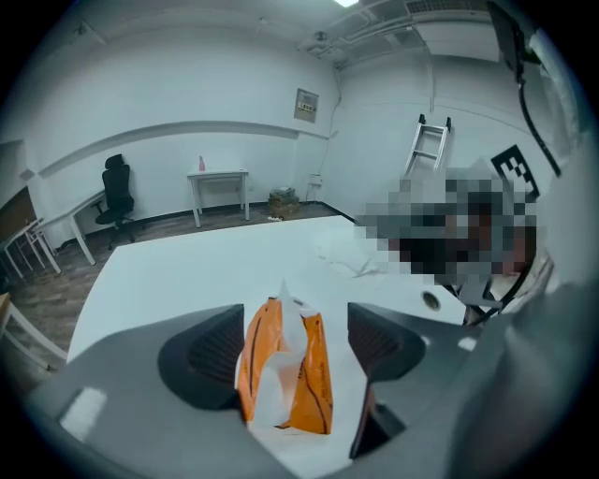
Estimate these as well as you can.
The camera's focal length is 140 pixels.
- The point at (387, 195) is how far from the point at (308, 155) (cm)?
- 142 centimeters
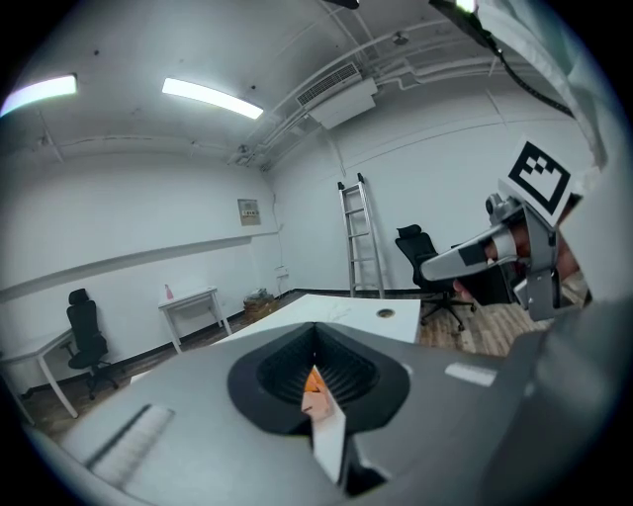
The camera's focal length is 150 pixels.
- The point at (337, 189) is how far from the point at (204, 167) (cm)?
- 211 centimeters
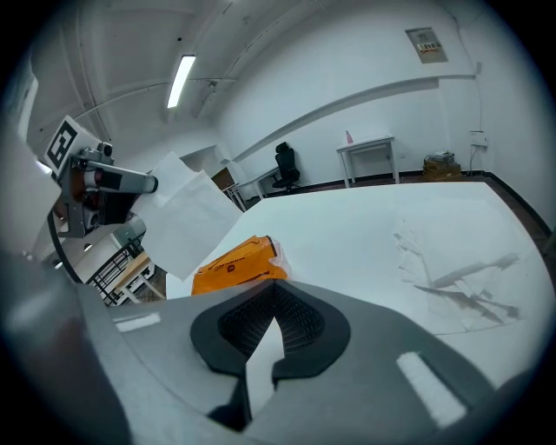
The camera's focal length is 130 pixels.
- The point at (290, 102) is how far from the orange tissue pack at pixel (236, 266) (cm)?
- 246 centimeters
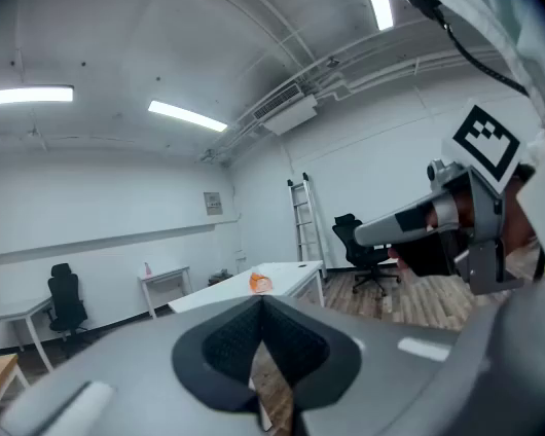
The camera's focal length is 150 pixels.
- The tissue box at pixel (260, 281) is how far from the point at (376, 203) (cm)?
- 204 centimeters
